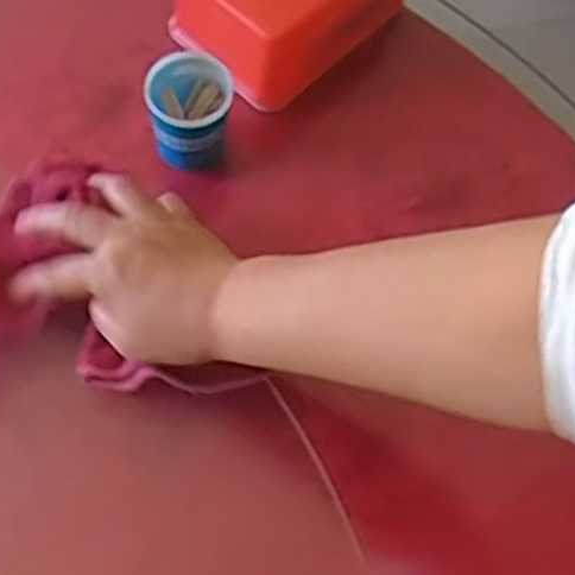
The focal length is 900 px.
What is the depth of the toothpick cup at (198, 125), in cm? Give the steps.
Endpoints: (188, 50), (188, 170)
Real size ~ 8.4 cm
Size in pixels = 170 - 50 = 120 px
Depth = focal length * real size / size in pixels = 900 * 8.4 / 120 = 63.0 cm
